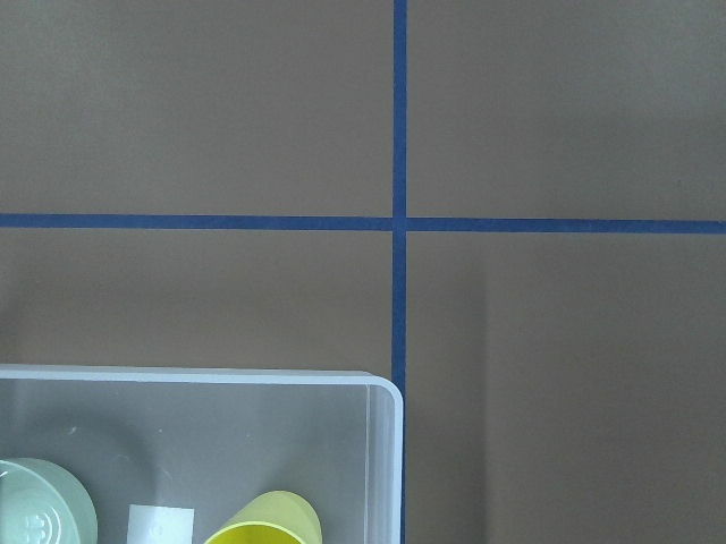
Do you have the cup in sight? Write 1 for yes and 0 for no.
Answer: 1
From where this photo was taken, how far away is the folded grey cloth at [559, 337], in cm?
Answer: This image doesn't seem to have a folded grey cloth in it.
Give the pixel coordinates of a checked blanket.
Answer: I can't spot any checked blanket.
